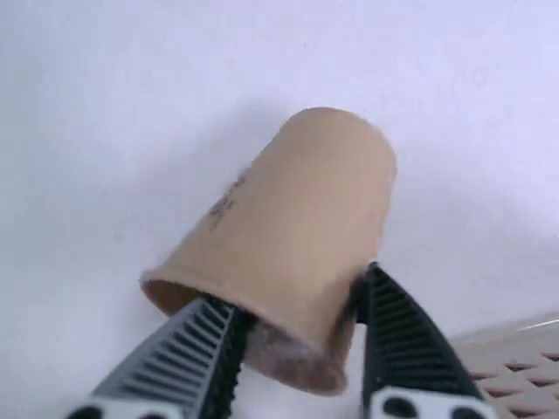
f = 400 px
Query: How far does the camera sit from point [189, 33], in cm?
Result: That's 17.4 centimeters.
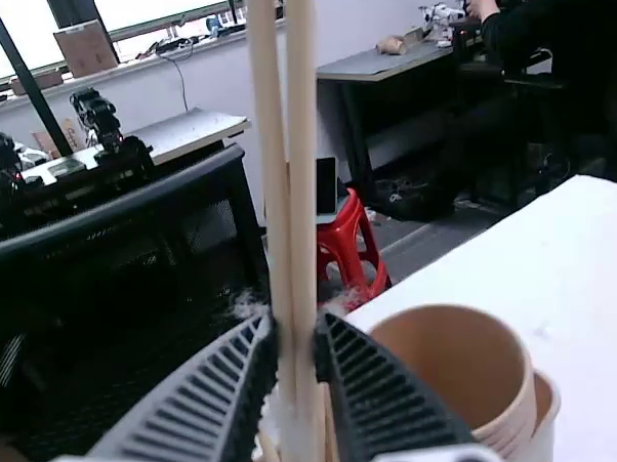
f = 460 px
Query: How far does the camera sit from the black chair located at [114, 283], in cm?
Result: That's 52.7 centimeters.
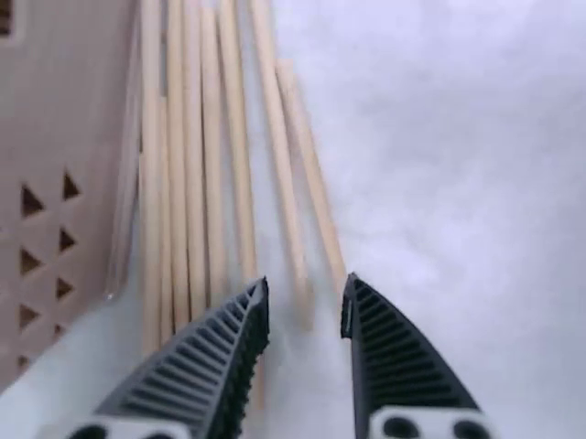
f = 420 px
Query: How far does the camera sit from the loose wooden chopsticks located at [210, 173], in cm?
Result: That's 14.3 centimeters.
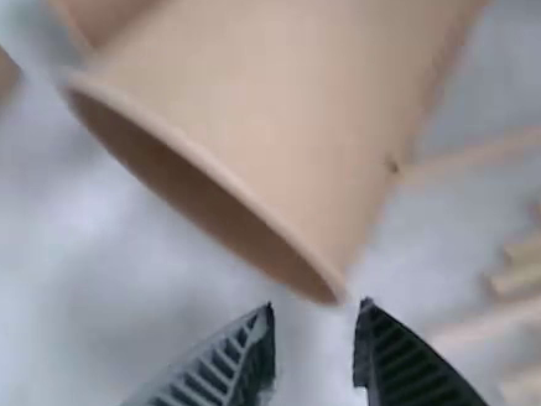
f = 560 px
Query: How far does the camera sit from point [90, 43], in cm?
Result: That's 12.3 centimeters.
